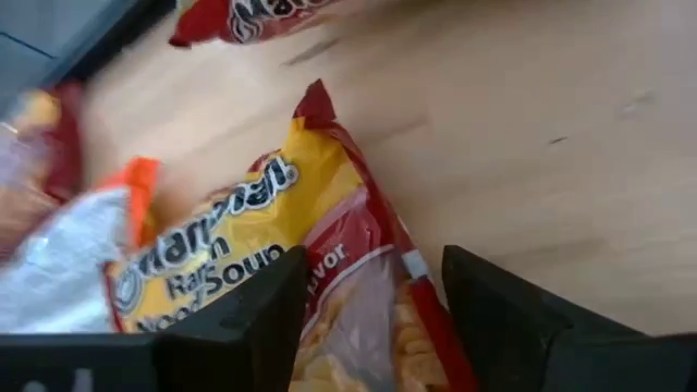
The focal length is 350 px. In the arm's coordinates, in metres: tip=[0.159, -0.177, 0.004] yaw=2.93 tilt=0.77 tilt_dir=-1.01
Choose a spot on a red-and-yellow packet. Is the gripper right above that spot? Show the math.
Red-and-yellow packet: at (316, 261)
Spot straight below the gripper: (380, 257)
Gap right in the image ≈ -0.013 m
Gap up in the image ≈ -0.001 m
Image right, in the arm's axes = (cos(yaw), sin(yaw)) = (cos(2.93), sin(2.93)) = (-0.978, 0.210)
Image up, in the arm's axes = (-sin(yaw), cos(yaw)) = (-0.210, -0.978)
Move = gap right × image right + gap up × image up = -0.013 × (-0.978, 0.210) + (-0.001) × (-0.210, -0.978) = (0.013, -0.002) m
Goal = tip + move = (0.159, -0.177) + (0.013, -0.002) = (0.172, -0.179) m
Length of the move = √(0.013² + (-0.002)²) = 0.013 m
Lined up (within 0.02 m)? 0.013 < 0.02, so yes
